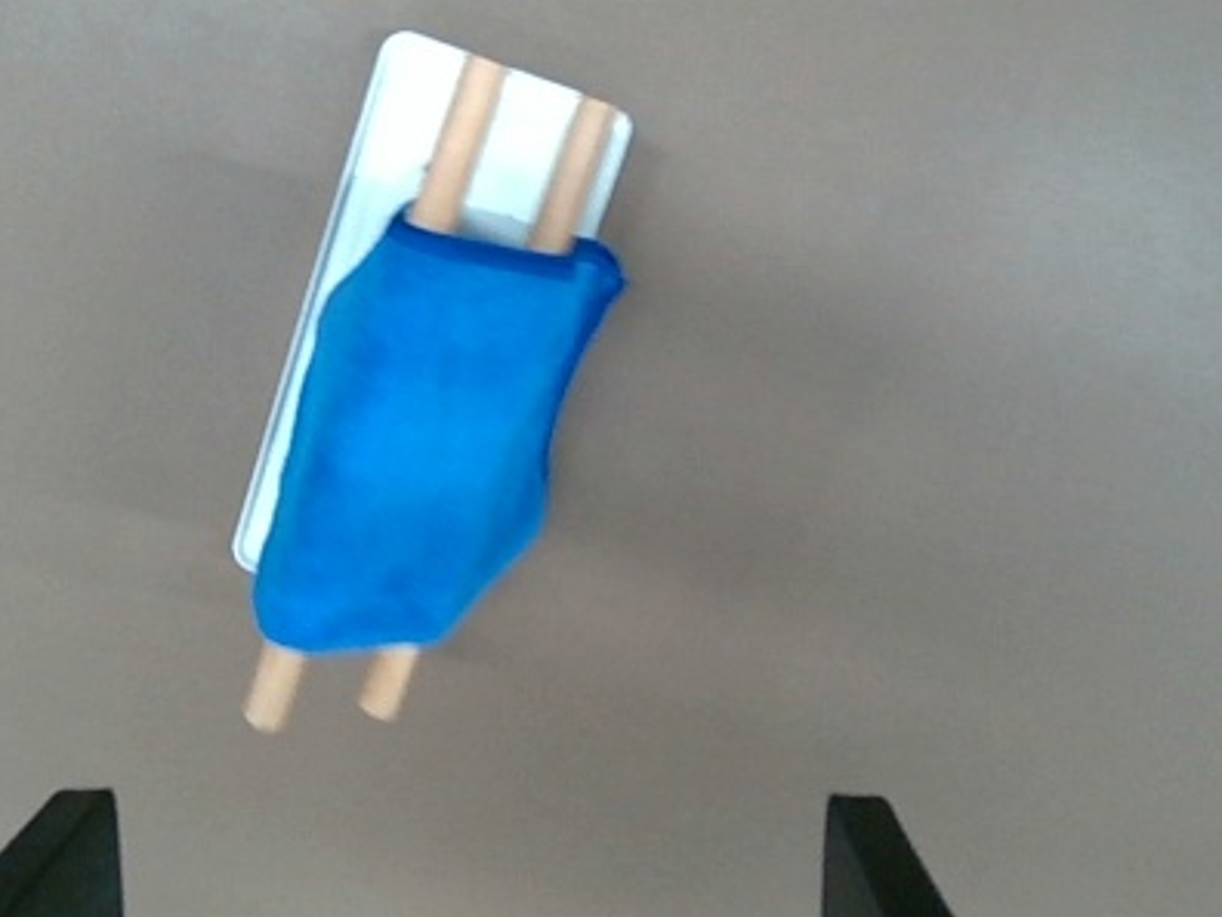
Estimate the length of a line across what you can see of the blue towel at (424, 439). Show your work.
Actual span ≈ 14.9 cm
Endpoints: (353, 647), (491, 244)
Span in pixels = √((491 - 353)² + (647 - 244)²) = 426 px
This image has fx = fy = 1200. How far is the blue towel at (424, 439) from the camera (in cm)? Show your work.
Depth = focal length × actual span / span in pixels = 1200 × 14.9 / 426 = 42.0 cm
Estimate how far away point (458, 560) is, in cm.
43.2
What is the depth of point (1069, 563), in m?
0.58
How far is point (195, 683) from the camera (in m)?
0.55
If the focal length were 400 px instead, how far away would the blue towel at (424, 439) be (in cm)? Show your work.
Depth = focal length × actual span / span in pixels = 400 × 14.9 / 426 = 14.0 cm
